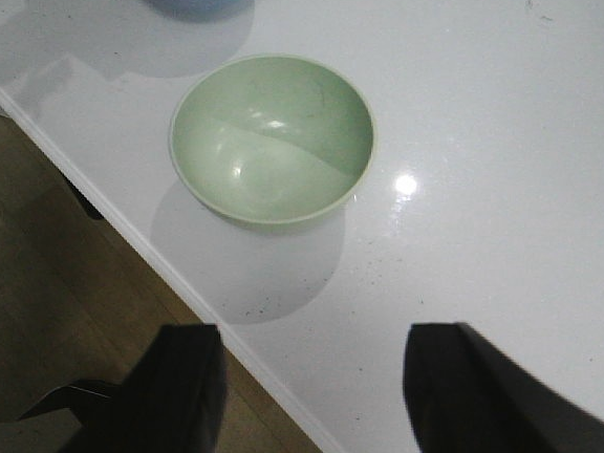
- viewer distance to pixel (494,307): 348 mm
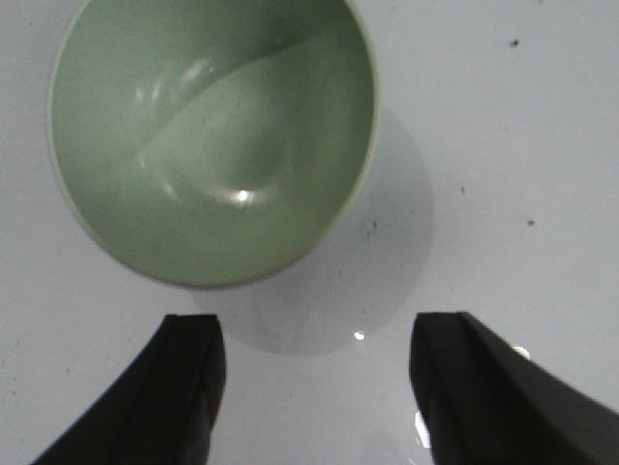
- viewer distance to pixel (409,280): 230 mm
